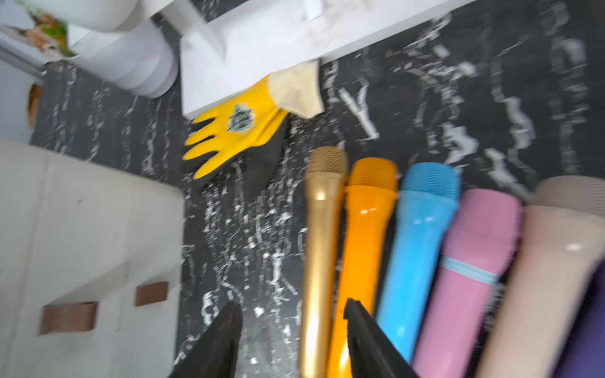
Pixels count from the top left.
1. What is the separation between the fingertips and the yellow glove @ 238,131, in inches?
9.5 in
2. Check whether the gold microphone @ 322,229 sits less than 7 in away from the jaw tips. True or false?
true
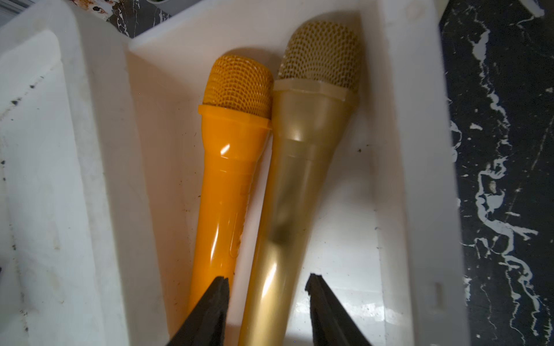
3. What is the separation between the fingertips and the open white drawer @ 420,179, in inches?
3.0 in
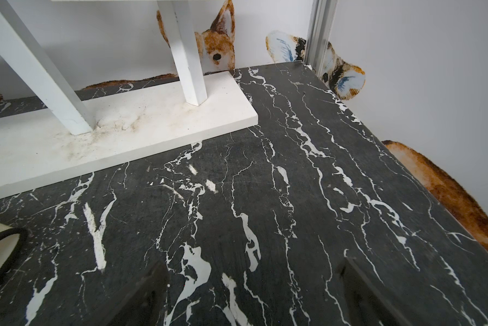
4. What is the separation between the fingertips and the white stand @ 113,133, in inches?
10.5 in
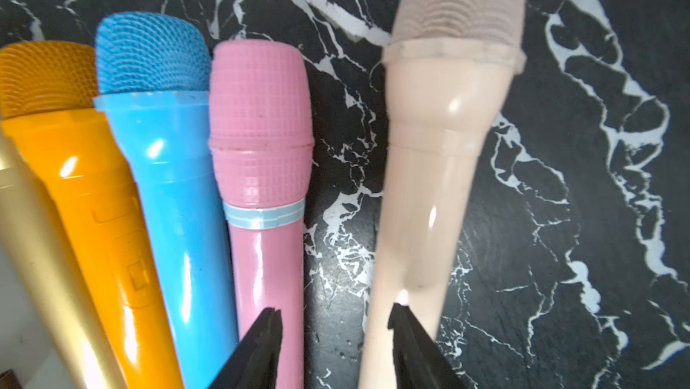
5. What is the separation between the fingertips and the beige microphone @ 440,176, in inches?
2.4 in
